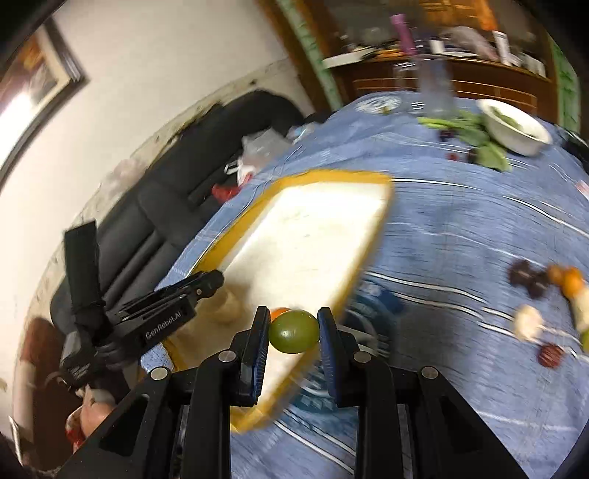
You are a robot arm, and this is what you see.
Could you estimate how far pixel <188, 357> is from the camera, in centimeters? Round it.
Approximately 23 centimeters
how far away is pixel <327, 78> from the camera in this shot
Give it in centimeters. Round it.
Approximately 116 centimeters
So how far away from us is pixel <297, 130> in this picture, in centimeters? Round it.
Approximately 100 centimeters
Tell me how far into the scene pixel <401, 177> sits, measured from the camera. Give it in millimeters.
Approximately 269 millimeters
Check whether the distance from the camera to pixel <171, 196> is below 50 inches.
Yes
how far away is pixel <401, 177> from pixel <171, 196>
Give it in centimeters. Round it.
Approximately 95 centimeters
